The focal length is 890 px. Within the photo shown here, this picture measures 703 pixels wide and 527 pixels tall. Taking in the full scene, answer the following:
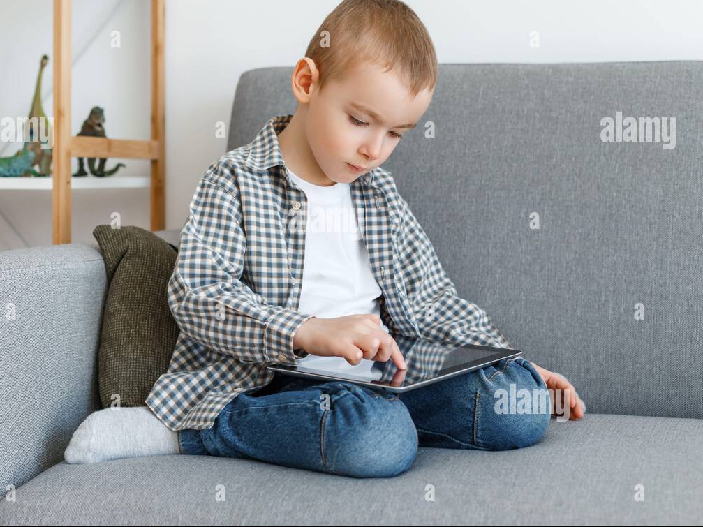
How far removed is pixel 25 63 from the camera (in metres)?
1.82

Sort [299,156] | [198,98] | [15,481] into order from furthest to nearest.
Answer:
1. [198,98]
2. [299,156]
3. [15,481]

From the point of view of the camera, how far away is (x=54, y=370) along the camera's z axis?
1085mm

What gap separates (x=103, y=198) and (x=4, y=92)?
12.1 inches

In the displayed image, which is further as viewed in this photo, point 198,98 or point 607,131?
point 198,98

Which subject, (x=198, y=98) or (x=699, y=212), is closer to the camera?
(x=699, y=212)

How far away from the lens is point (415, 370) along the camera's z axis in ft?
3.38

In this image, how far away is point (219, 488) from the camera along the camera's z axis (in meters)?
0.92

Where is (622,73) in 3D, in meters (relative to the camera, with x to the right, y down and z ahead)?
(0.41, -0.29, 1.35)

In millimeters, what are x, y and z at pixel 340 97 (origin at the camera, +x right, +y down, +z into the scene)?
(-14, -213, 1141)

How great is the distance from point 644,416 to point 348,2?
27.5 inches

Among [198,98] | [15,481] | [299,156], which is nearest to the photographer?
[15,481]

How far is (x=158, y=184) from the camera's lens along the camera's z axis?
5.85 feet

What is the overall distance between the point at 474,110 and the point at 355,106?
0.31 m

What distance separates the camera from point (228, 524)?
34.8 inches

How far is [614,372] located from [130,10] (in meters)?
1.17

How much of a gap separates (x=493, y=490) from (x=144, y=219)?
3.69 ft

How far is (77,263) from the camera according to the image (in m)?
1.15

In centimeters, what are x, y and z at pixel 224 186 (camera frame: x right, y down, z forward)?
(-17, -10, 118)

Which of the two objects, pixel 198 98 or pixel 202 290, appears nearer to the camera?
pixel 202 290

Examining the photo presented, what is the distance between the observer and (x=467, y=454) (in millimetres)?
1059

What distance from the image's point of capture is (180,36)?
1.77m

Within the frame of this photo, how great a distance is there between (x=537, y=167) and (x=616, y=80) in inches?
7.0
